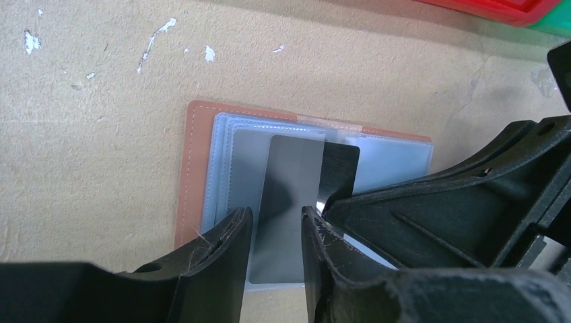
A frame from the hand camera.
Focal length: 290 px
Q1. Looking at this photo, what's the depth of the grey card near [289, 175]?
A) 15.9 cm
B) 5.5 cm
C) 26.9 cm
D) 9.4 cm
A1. A

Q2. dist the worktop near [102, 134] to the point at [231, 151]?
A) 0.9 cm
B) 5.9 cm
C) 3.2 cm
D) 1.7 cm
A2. B

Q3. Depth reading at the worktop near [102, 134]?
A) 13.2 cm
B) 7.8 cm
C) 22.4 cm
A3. A

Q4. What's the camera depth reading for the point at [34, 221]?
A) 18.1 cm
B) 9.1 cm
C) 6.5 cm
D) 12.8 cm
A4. D

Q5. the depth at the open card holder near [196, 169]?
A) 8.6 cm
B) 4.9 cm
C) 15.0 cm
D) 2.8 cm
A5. C

